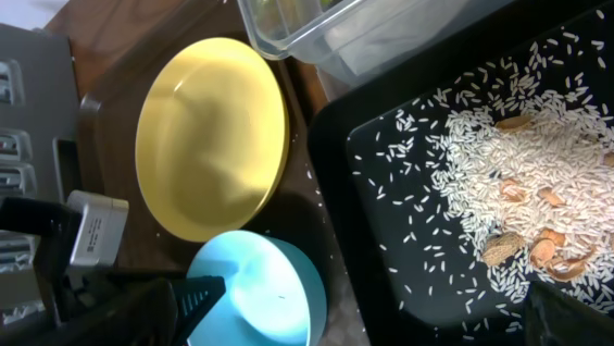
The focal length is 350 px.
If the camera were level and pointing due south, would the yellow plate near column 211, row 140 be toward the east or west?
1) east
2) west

1

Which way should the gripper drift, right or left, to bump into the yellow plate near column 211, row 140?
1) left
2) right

1

